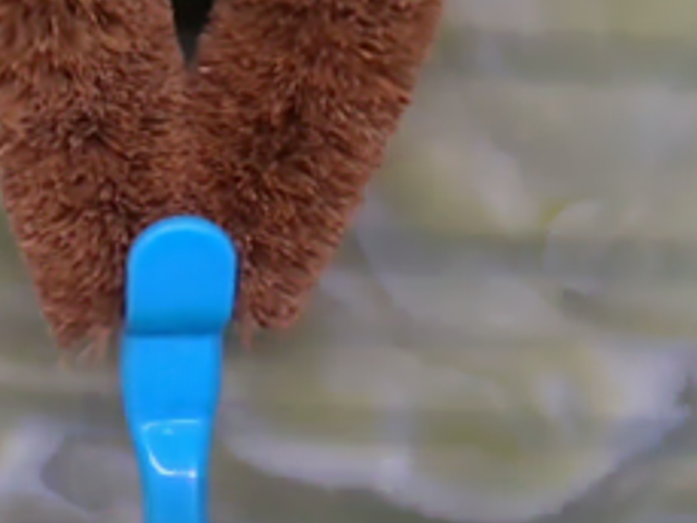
Question: how much deeper in the frame is pixel 598,74 than pixel 1,80
A rough figure will do. Say it as you would aloud.
Answer: Seventy-three millimetres

Question: how much deeper in the frame is pixel 461,488 than pixel 257,7
A rough figure will do. Say it as you would aloud.
Answer: One hundred four millimetres

Question: how much deeper in the frame is pixel 397,451 than pixel 80,114
A rough figure will do. Say it as you would aloud.
Answer: Ninety-nine millimetres

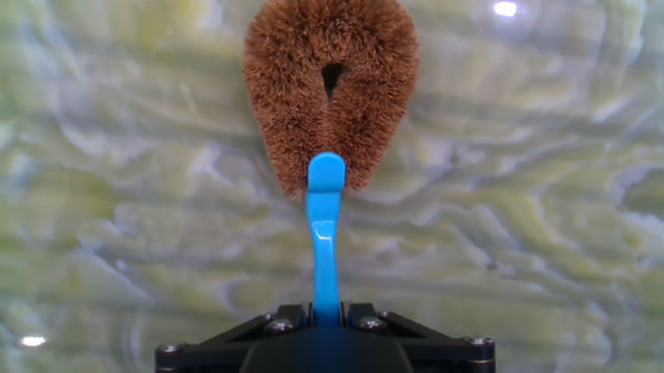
Question: how much deeper in the frame is pixel 398,280 than pixel 161,104
A rough figure will do. Say it as you would aloud.
Answer: Fifty-nine millimetres

